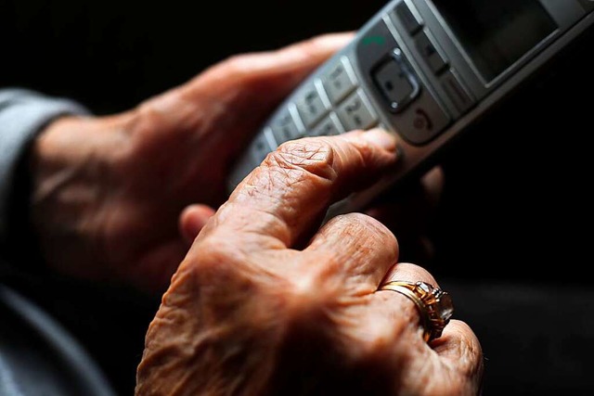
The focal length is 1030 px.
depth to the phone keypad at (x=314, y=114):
360 millimeters
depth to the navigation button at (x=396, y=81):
337 millimeters
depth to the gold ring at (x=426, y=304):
274 millimeters
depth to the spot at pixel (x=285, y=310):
256 millimeters
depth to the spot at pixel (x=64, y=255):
434 millimeters
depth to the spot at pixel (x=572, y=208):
450 millimeters
